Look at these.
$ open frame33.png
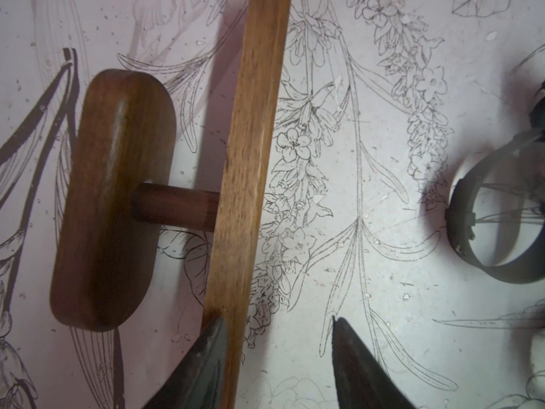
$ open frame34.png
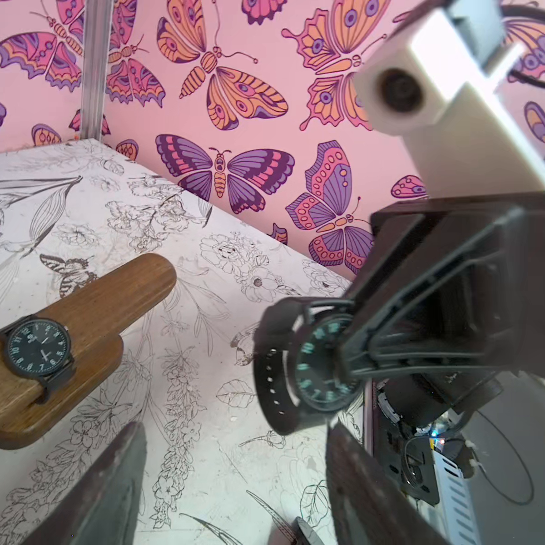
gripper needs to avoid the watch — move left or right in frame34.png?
right

